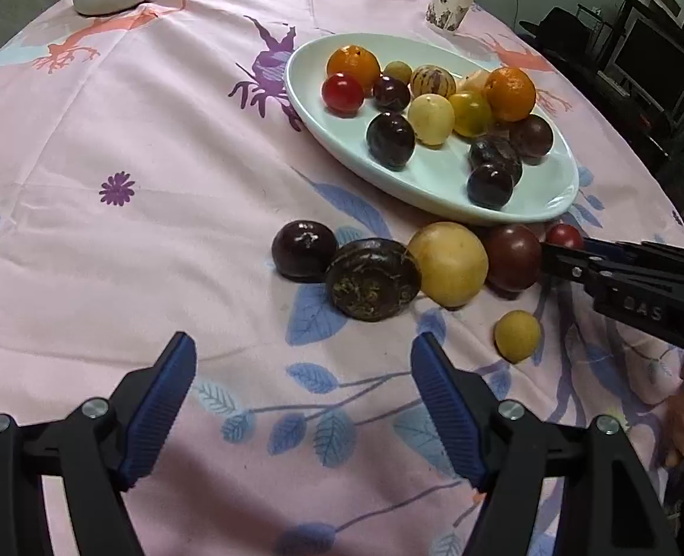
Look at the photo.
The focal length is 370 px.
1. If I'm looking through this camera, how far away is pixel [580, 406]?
Approx. 17.1 cm.
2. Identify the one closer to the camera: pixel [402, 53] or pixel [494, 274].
Pixel [494, 274].
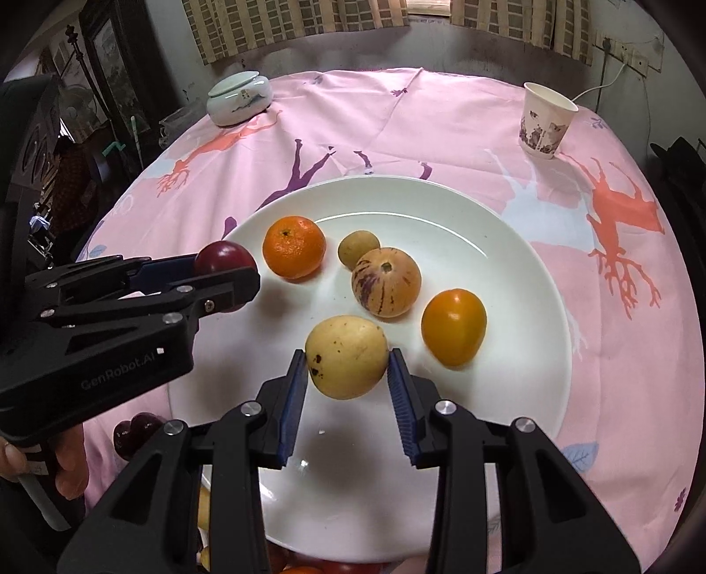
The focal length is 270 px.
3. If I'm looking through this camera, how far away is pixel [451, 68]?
Approx. 67.4 cm.
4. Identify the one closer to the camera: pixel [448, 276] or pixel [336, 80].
Pixel [448, 276].
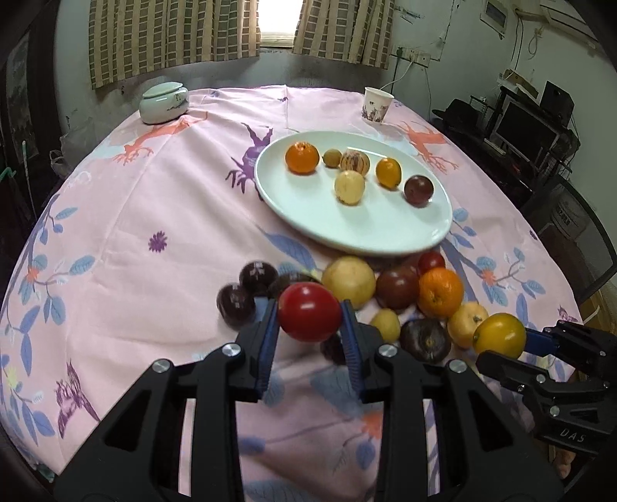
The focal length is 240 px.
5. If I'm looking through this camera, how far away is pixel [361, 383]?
Approx. 6.8 cm.
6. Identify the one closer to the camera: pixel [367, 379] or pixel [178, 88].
Pixel [367, 379].
